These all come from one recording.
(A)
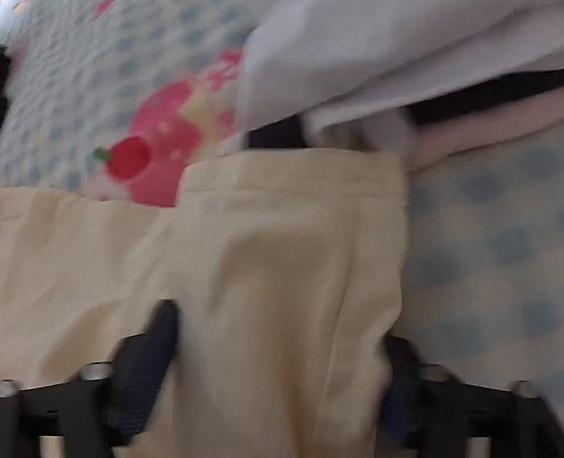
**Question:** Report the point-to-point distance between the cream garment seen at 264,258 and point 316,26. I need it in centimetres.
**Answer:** 8.6 cm

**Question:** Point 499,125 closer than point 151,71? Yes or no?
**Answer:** Yes

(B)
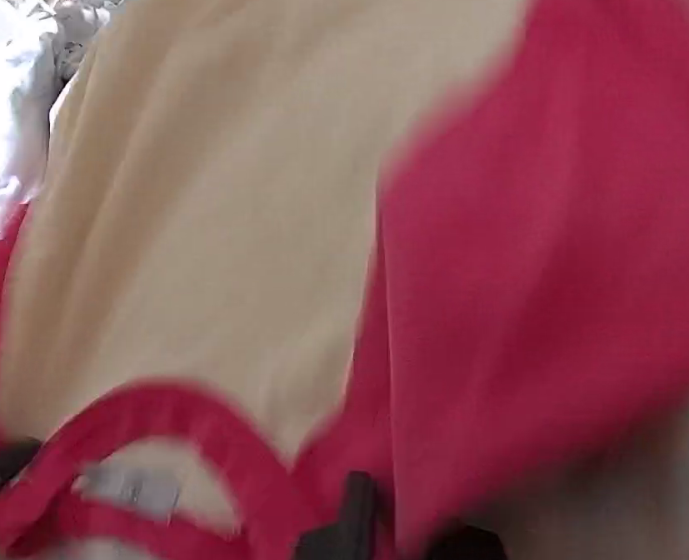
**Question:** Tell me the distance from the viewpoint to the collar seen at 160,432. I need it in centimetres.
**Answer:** 17.4 cm

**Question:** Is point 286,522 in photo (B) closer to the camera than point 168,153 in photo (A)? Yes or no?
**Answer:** Yes

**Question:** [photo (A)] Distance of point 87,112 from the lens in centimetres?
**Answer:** 23.4 cm

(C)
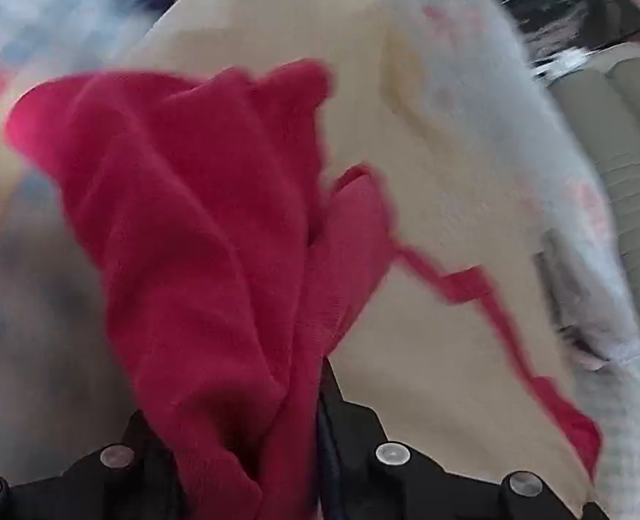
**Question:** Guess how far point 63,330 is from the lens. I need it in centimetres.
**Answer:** 12.7 cm

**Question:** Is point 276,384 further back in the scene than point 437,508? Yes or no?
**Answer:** Yes

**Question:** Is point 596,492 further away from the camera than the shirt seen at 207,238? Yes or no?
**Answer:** Yes

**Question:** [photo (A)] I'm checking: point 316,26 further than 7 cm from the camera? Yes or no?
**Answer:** Yes

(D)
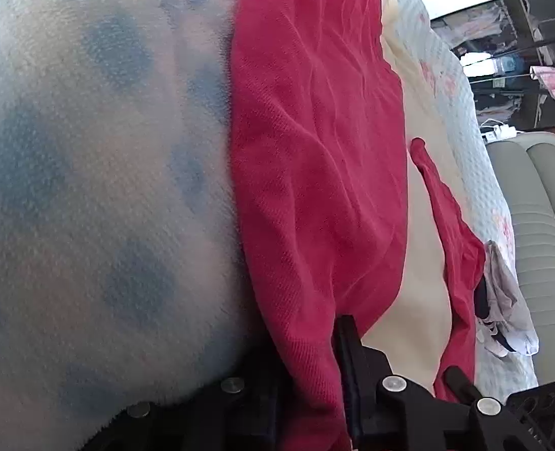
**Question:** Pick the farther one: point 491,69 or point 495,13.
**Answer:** Point 491,69

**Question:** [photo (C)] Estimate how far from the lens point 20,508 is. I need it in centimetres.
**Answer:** 5.5 cm

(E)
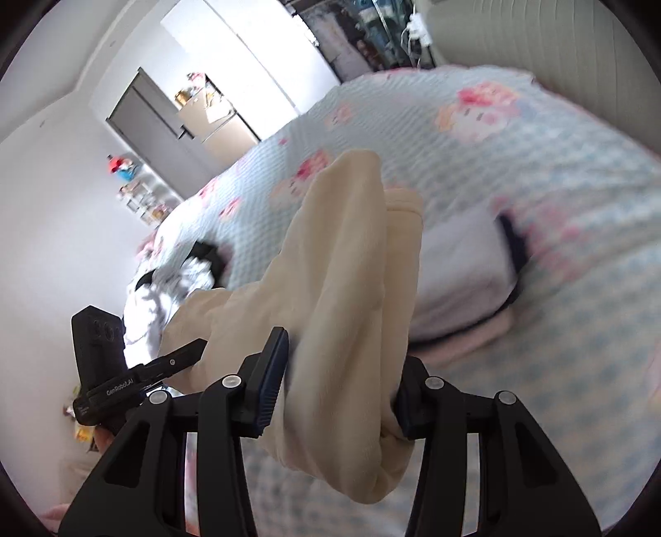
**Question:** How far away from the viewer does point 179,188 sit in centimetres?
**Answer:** 267.3 cm

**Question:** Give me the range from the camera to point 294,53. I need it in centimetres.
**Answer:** 129.9 cm

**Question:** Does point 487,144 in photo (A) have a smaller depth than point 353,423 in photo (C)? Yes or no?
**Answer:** No

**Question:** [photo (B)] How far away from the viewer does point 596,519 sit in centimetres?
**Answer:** 9.7 cm

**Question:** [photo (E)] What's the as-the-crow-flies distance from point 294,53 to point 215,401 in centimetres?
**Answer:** 200.9 cm

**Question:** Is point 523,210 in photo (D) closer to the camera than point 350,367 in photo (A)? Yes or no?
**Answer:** No

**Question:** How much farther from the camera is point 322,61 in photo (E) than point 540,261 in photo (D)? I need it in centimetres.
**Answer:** 57.2 cm

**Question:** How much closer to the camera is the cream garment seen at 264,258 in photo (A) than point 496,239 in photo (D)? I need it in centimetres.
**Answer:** 49.8 cm

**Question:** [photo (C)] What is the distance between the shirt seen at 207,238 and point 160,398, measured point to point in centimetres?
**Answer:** 3.3 cm

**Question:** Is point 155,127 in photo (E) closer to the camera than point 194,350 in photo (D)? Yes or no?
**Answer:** No

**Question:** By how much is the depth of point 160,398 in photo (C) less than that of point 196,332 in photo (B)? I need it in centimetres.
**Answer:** 11.4 cm

